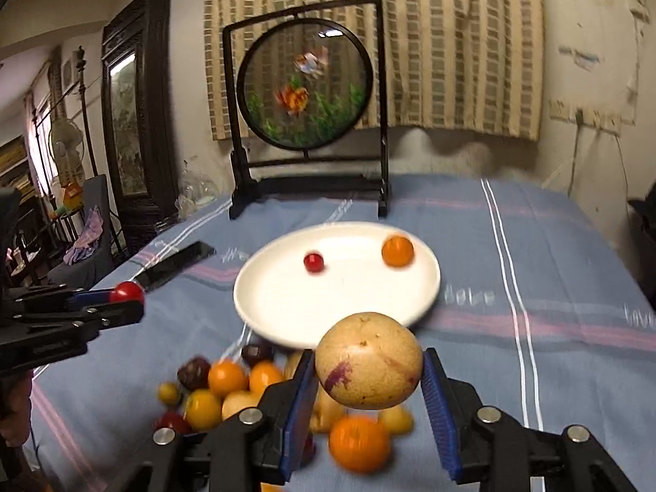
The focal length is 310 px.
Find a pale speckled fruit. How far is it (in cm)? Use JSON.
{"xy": [368, 360], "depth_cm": 10.2}
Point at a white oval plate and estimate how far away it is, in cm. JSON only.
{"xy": [290, 306], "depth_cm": 36.8}
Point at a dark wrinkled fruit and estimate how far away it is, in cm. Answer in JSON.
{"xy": [193, 376], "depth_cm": 25.8}
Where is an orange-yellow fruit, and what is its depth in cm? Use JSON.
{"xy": [226, 376], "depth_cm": 24.6}
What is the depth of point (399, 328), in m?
0.114
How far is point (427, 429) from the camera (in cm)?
23.0
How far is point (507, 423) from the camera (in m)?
0.068
